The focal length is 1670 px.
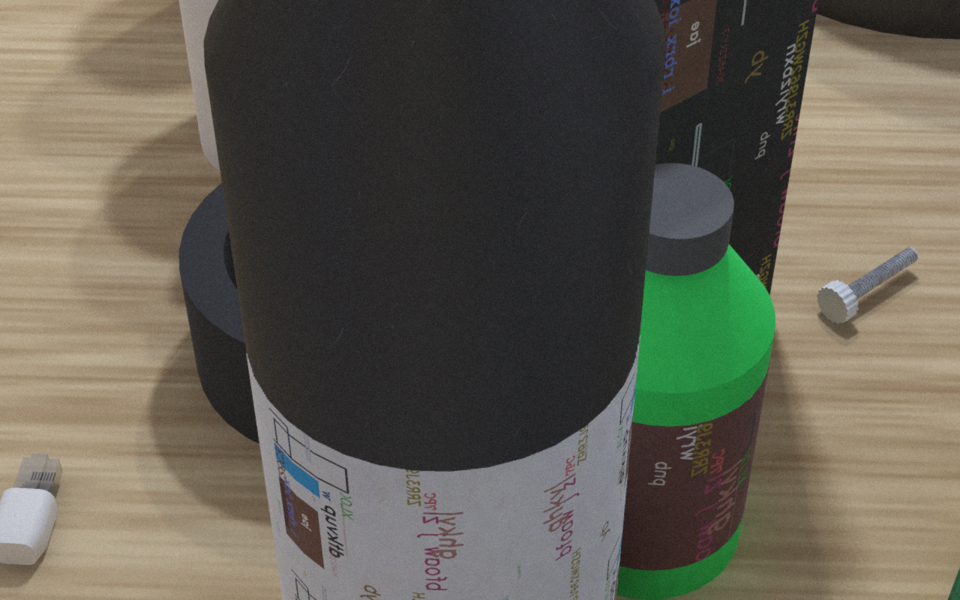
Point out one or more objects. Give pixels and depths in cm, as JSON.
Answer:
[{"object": "bolt", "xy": [846, 296], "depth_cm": 58.1}]

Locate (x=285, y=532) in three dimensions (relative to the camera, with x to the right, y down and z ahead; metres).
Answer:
(-0.045, 0.054, 0.389)

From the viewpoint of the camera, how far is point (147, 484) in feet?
1.768

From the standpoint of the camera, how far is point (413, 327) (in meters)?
0.313

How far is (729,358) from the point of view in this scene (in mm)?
443

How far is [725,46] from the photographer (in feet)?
1.600

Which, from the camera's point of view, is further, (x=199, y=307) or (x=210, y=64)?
(x=199, y=307)

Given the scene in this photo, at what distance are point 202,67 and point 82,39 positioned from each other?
12.0 centimetres

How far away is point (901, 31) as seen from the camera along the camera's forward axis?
0.712 metres

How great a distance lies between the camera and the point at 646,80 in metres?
0.305

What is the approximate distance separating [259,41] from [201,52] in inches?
12.83

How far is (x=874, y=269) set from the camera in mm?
596

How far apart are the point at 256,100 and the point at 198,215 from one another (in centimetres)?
26.9

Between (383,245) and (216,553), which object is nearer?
(383,245)

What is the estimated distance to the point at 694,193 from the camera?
1.430 feet

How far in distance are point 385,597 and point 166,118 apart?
1.137 feet

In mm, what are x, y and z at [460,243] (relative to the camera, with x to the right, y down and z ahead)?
(-4, -10, 298)

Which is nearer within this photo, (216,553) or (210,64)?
(210,64)
